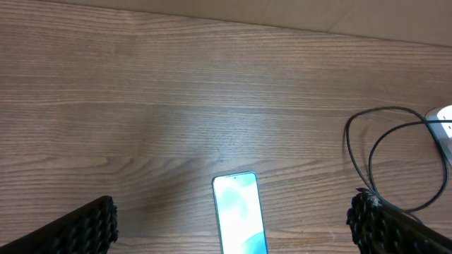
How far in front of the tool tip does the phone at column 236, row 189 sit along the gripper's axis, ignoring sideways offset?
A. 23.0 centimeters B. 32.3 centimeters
A.
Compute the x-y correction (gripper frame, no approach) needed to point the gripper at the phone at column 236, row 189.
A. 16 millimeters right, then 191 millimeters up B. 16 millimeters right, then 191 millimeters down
B.
